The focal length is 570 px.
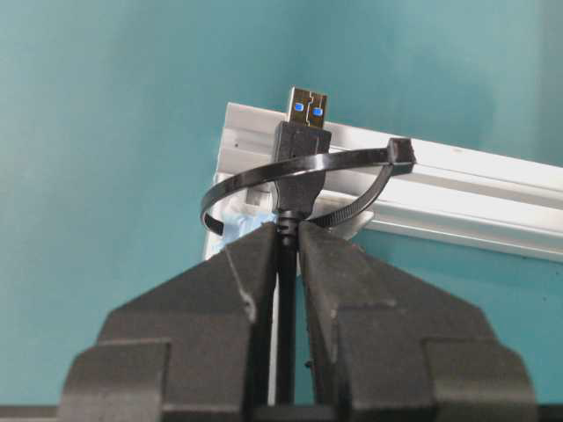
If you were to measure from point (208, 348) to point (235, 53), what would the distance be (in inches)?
7.59

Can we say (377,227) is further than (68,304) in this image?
Yes

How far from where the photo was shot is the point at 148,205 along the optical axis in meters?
0.215

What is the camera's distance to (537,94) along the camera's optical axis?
0.871ft

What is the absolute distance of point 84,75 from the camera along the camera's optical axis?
0.230m

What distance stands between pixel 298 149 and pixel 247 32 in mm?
109

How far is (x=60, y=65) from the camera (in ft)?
0.754

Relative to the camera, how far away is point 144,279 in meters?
0.205

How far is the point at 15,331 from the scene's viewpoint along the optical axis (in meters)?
0.192

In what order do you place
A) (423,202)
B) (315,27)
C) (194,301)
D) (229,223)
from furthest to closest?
(315,27)
(423,202)
(229,223)
(194,301)

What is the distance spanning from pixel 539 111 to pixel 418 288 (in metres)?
0.204

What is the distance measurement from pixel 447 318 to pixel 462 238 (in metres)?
0.147

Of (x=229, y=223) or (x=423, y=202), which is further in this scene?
(x=423, y=202)

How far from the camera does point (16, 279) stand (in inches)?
7.79

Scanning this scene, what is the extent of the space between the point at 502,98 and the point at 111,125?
6.82 inches

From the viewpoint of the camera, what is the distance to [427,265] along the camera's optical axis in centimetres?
22.6

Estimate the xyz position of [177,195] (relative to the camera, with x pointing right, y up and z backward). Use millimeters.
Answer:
(-38, 9, -219)

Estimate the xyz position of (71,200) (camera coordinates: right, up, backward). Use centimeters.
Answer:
(-7.6, 0.7, -21.1)

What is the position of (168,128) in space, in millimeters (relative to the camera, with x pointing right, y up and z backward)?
(-44, 36, -228)

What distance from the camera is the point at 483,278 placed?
0.228m

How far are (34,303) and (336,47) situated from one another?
164 millimetres

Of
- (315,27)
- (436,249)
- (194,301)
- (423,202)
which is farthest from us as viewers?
(315,27)

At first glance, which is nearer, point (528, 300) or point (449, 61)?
point (528, 300)
